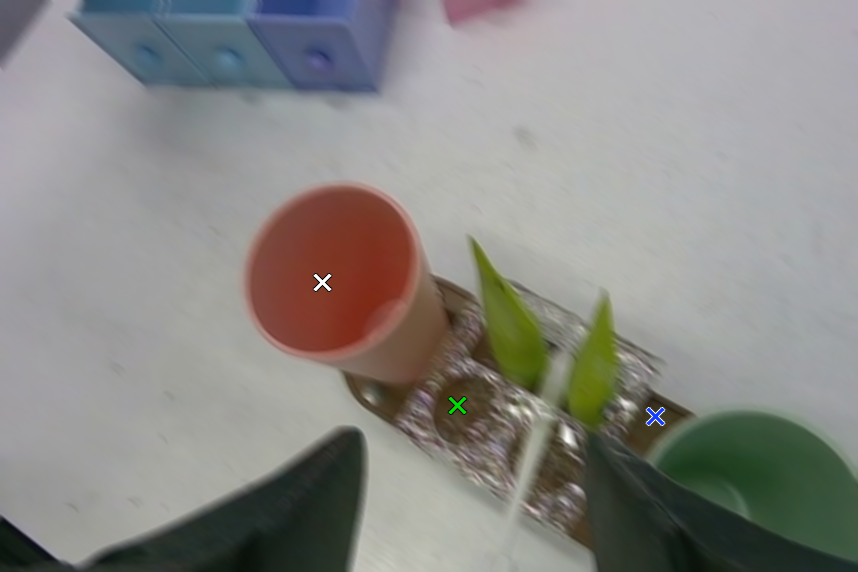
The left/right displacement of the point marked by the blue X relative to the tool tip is 4.2 inches to the right.
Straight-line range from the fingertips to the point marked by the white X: 9.0 inches.
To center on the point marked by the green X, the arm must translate left.
